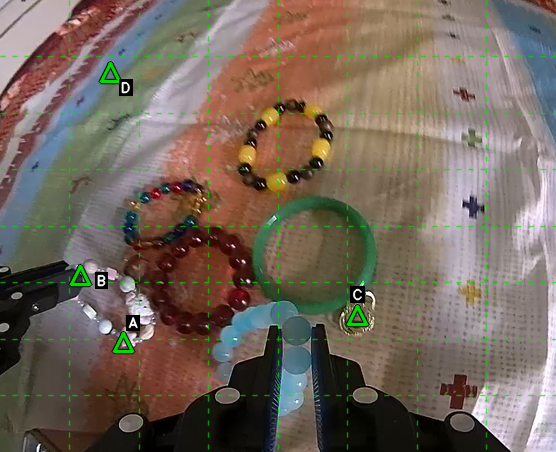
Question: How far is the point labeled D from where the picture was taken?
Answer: 0.365 metres

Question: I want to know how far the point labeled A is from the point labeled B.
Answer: 0.053 metres

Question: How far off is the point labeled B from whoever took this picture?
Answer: 0.165 metres

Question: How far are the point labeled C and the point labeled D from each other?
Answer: 0.446 metres

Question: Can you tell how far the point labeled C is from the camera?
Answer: 0.160 metres

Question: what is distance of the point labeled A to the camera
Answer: 0.180 metres

